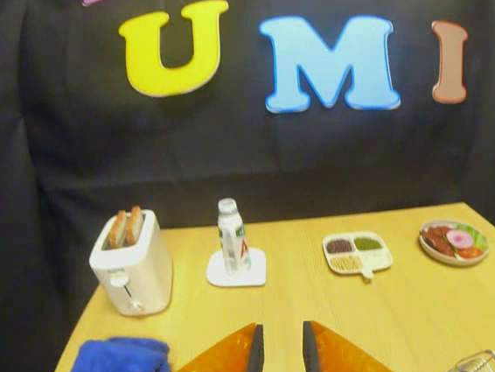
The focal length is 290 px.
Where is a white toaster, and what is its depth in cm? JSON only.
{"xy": [132, 265], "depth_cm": 41.9}
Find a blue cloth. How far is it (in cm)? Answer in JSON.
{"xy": [114, 371], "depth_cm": 29.6}
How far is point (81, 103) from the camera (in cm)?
57.5
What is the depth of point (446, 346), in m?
0.393
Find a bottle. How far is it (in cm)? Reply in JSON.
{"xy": [232, 235], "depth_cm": 57.0}
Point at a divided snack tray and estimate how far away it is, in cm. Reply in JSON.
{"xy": [358, 254], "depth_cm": 66.7}
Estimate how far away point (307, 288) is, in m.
0.577
